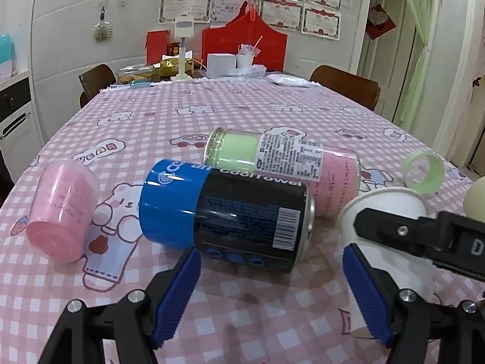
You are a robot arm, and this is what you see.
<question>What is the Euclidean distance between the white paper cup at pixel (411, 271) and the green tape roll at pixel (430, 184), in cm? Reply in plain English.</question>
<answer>A string stretched from the white paper cup at pixel (411, 271) to the green tape roll at pixel (430, 184) would measure 24.2 cm.</answer>
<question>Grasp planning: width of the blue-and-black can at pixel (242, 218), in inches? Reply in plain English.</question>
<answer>Edge to edge, the blue-and-black can at pixel (242, 218) spans 2.3 in.</answer>
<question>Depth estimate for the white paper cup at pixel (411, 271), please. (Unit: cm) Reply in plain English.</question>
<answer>The distance between the lens and the white paper cup at pixel (411, 271) is 11.1 cm.</answer>
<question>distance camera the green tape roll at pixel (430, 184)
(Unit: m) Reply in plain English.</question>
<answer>The depth of the green tape roll at pixel (430, 184) is 0.290 m.</answer>
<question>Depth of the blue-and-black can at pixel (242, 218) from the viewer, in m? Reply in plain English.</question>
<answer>The blue-and-black can at pixel (242, 218) is at a depth of 0.134 m.</answer>
